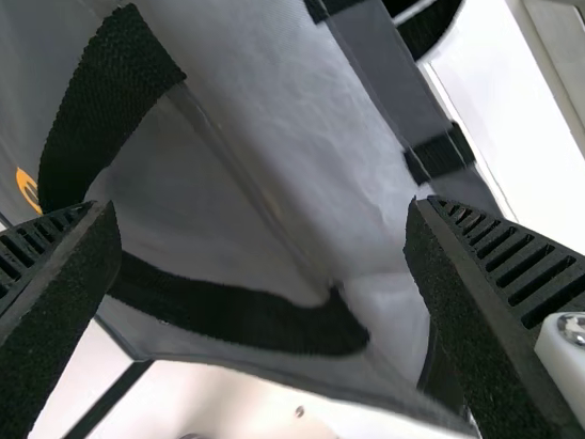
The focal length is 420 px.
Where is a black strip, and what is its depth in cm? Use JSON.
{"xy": [445, 155], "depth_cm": 24.6}
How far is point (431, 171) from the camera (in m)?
0.25
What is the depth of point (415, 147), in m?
0.25
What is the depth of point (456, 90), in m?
0.40
